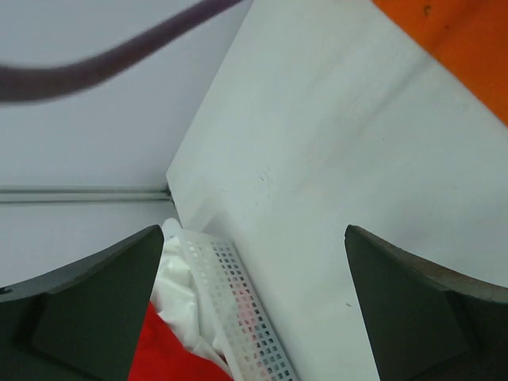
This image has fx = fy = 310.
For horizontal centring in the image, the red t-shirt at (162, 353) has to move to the right.
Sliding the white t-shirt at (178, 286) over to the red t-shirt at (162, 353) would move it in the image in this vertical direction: down.
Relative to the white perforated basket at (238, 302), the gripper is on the right.
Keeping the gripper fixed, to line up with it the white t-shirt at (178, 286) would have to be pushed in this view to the right.
